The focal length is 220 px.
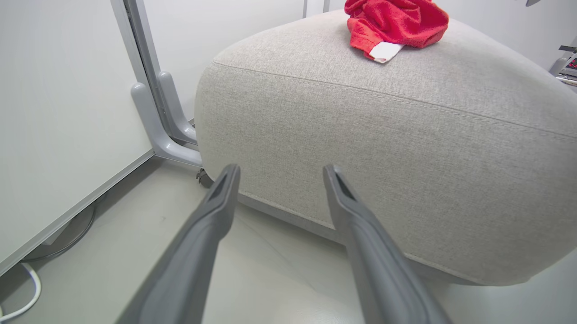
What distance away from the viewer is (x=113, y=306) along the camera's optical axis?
1.146 ft

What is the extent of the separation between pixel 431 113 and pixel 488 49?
200 mm

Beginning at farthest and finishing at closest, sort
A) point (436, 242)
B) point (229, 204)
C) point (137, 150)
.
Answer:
point (137, 150) → point (436, 242) → point (229, 204)

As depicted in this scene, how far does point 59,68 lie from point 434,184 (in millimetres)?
564

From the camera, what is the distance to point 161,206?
0.515 meters

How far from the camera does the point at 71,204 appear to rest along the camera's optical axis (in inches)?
15.91

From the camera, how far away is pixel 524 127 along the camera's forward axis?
0.198 m

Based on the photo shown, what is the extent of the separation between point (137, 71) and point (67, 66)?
0.131 meters

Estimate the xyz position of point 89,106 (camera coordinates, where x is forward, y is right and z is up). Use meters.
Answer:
(0.395, -0.365, 0.090)

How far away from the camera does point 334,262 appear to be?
42.5 centimetres

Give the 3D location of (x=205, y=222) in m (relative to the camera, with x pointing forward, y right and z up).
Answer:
(0.075, -0.028, -0.023)

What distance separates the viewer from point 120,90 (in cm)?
44.2

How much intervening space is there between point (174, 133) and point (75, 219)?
0.290 meters

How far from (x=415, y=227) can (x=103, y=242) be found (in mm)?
571

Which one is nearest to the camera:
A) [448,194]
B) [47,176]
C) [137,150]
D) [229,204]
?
[229,204]

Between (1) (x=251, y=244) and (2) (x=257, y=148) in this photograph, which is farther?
(1) (x=251, y=244)

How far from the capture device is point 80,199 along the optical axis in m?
0.418

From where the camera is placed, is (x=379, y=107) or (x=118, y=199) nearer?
(x=379, y=107)

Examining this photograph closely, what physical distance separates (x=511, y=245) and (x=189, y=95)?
726 millimetres

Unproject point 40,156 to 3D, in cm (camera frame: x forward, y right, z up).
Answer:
(34.1, -40.5, -0.3)

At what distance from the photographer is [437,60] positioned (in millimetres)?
259

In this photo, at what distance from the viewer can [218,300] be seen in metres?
0.367

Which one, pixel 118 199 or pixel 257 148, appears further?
pixel 118 199
